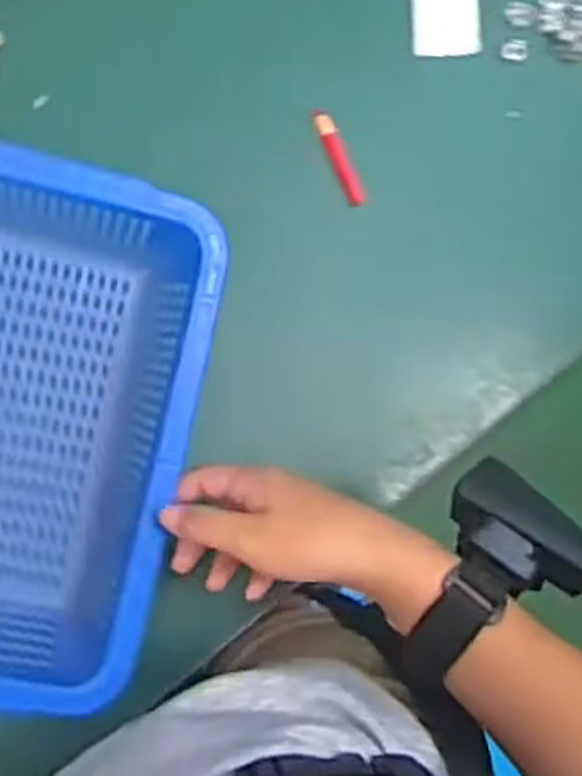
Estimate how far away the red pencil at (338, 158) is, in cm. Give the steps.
Edges: (318, 110), (361, 206)
Actual span across the view ≈ 6.4 cm
Span in the image = sqrt((361 - 318)^2 + (206 - 110)^2) = 105 px
Focal length ≈ 1080 px
Depth = focal length * actual span / span in the image = 1080 * 6.4 / 105 = 65.8 cm
